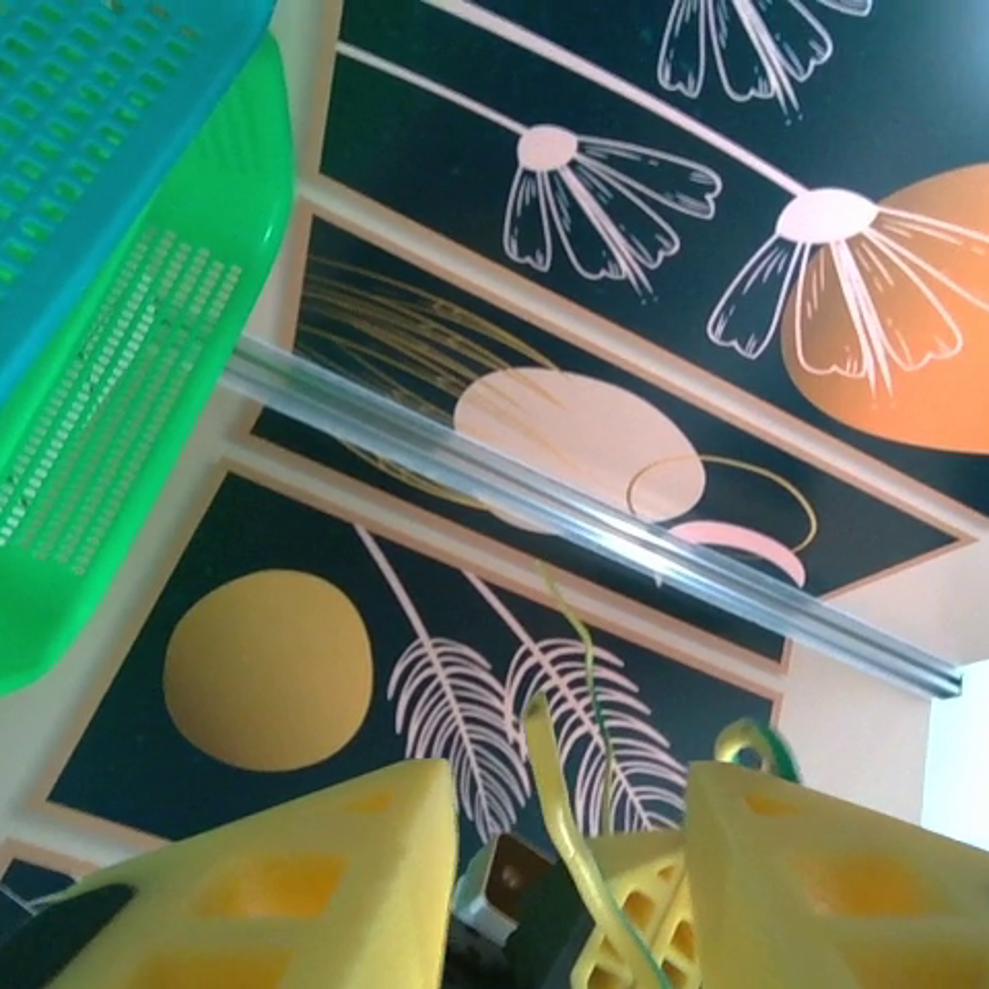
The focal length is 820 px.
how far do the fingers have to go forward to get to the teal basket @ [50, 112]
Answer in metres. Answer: ~0.276 m.
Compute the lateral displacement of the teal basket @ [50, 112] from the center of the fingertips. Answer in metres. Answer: 0.199 m left.
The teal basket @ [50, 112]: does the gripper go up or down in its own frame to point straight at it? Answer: Up.
